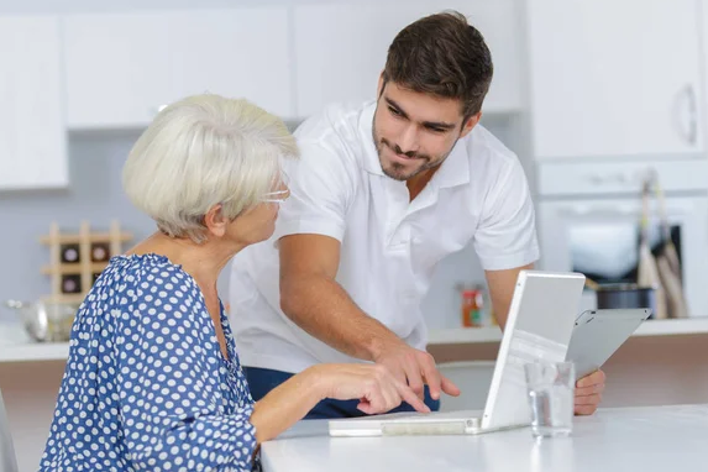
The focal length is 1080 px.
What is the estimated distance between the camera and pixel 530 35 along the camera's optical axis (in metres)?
3.63

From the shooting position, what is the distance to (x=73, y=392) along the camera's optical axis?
1360mm

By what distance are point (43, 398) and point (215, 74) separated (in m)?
1.47

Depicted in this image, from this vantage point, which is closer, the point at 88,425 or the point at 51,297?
the point at 88,425

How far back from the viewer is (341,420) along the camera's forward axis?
141 centimetres

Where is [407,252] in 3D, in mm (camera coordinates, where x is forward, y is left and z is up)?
(2036, -101, -32)

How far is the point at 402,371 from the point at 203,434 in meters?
0.34

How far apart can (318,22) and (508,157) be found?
1.77m

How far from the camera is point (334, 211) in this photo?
1.91 meters

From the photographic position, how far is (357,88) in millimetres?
3732

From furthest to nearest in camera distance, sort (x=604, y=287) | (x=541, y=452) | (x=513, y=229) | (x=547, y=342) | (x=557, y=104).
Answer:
(x=557, y=104) > (x=604, y=287) > (x=513, y=229) > (x=547, y=342) > (x=541, y=452)

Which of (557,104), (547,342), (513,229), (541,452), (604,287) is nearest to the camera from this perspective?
(541,452)

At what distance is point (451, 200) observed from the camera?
207 centimetres

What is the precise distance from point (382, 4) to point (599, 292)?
4.83 ft

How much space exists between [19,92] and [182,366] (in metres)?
2.68

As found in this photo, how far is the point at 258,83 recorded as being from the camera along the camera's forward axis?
12.3 feet

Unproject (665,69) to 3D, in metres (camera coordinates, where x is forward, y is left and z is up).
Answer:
(3.64, -1.06, 0.56)

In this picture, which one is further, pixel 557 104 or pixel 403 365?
pixel 557 104

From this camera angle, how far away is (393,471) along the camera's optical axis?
1041mm

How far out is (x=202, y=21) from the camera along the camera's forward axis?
373 centimetres

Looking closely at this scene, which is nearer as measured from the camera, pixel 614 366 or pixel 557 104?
pixel 614 366

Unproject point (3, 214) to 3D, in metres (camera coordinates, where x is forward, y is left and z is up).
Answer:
(4.04, 1.32, 0.08)

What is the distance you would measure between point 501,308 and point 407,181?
320mm
